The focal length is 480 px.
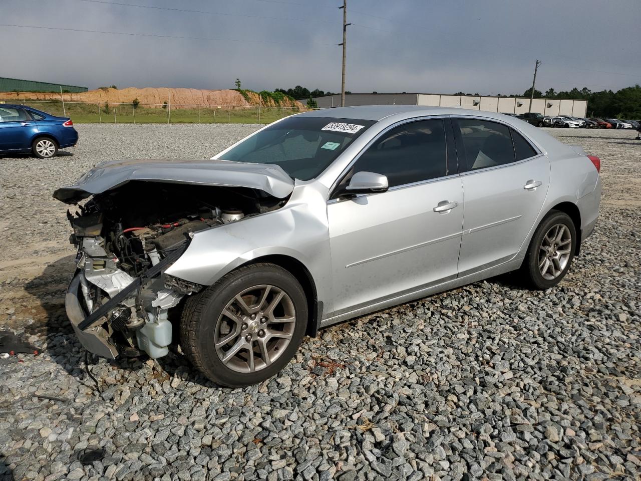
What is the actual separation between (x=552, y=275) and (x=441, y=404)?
2.43m

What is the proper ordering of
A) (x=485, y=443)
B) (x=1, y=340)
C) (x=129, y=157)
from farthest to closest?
(x=129, y=157)
(x=1, y=340)
(x=485, y=443)

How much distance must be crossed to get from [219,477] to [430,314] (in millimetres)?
2403

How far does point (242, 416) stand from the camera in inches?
114

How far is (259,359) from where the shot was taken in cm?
318

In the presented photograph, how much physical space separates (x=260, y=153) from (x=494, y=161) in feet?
6.68

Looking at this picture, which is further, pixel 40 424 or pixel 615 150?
pixel 615 150

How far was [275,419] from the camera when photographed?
288cm

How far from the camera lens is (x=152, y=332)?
2.83 m

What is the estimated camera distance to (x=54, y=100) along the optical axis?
141 ft

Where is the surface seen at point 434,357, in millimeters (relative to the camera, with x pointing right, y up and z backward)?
(844, -863, -3566)

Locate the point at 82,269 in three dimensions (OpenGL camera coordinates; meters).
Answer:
(-1.58, -0.19, -3.21)

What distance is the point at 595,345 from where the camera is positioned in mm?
3758

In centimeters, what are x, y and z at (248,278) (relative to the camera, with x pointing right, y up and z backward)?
(-43, -23, -291)

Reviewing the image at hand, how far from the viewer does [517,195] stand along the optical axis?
4211 mm

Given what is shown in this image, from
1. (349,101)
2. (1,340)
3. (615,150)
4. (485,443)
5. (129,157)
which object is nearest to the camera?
(485,443)

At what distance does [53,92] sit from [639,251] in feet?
209

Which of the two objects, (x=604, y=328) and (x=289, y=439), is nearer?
(x=289, y=439)

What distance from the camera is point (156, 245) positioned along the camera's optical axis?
295 cm

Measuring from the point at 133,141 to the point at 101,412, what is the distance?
19.6 m

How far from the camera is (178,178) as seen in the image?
291cm

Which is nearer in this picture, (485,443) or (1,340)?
(485,443)

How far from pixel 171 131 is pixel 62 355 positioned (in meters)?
26.8
